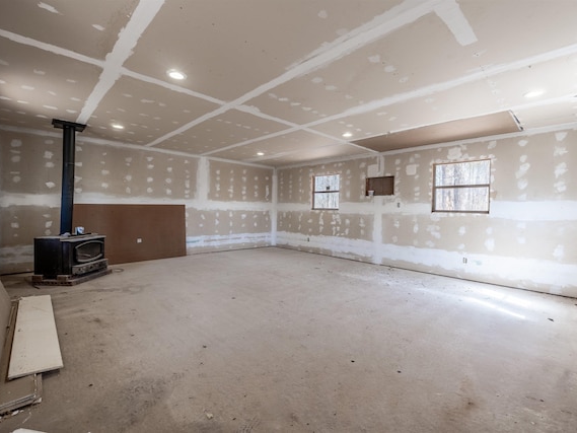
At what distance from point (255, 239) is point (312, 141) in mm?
4411

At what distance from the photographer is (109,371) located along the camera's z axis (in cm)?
217

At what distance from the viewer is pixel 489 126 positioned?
421cm

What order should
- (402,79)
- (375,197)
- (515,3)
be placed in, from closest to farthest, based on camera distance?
(515,3) < (402,79) < (375,197)

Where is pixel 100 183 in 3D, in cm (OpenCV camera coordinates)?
(-413, -74, 613)

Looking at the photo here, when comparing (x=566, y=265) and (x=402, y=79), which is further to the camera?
(x=566, y=265)

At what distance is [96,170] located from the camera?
607 centimetres

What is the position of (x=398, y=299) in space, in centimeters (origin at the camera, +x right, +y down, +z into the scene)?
(164, 124, 390)

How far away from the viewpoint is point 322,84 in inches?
117

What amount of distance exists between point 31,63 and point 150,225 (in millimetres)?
4442

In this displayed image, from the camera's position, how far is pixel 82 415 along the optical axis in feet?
5.62

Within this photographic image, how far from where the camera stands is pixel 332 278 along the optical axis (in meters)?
5.11

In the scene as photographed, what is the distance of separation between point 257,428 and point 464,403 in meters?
1.41

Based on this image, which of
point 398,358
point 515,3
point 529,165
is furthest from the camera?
point 529,165

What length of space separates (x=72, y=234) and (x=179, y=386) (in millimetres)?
4497

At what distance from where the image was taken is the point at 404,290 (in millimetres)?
4350

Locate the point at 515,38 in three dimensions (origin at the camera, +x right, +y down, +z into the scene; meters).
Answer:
(1.82, -1.42, 2.04)

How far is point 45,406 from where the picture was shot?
1.80m

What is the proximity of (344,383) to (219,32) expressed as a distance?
9.53ft

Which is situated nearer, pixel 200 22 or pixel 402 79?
pixel 200 22

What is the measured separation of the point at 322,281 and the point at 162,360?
10.1 feet

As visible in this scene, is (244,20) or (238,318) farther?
(238,318)

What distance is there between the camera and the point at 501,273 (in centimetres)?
467
